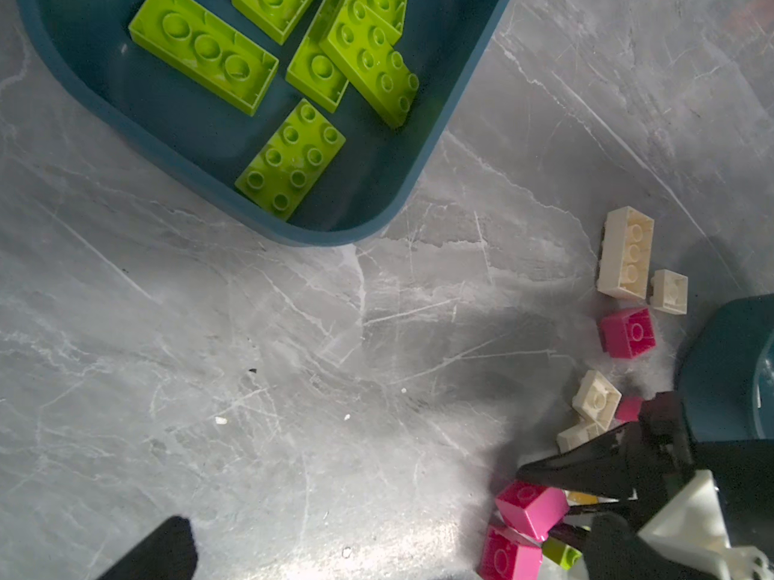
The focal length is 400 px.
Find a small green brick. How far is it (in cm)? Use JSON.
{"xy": [307, 141], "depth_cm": 22.8}
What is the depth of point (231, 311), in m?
0.220
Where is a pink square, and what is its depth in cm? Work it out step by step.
Position in the image: (532, 506)
Endpoints: (513, 528), (546, 487)
Size in the image = sqrt((546 - 513)^2 + (528 - 487)^2) = 53 px
Real size ≈ 3.3 cm
Distance = focal length * real size / size in the image = 400 * 3.3 / 53 = 24.9 cm
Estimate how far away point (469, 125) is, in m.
0.289
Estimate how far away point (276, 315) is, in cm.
22.9
